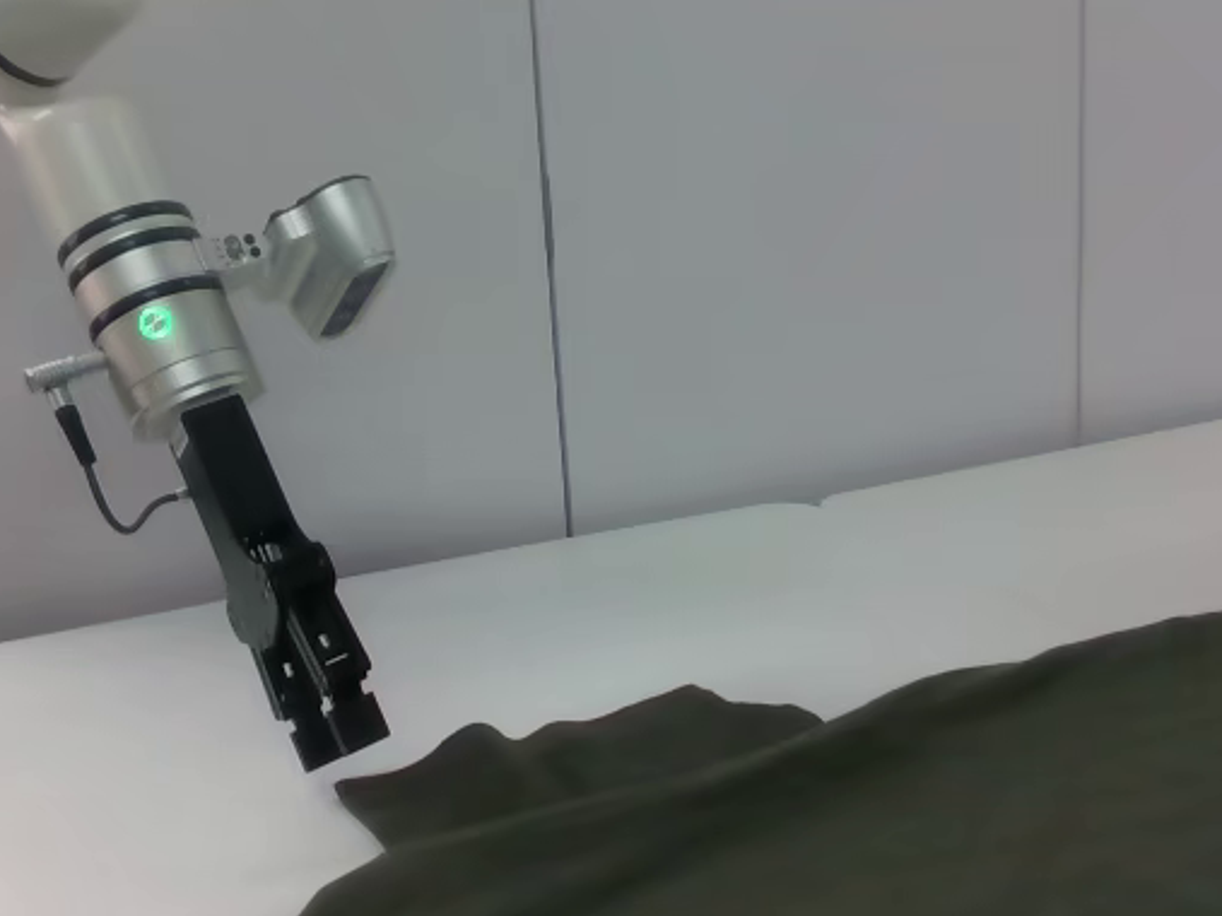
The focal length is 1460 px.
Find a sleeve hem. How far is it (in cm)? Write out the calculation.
Location: (410, 779)
Opposite edges: (345, 809), (754, 704)
Size in pixels = √((754 − 345)² + (809 − 704)²) = 422 px
Real size ≈ 19.0 cm
Distance = focal length × real size ÷ size in pixels = 1460 × 19.0 ÷ 422 = 65.7 cm
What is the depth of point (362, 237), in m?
0.601
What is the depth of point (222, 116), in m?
0.833
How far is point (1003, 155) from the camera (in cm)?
99.0
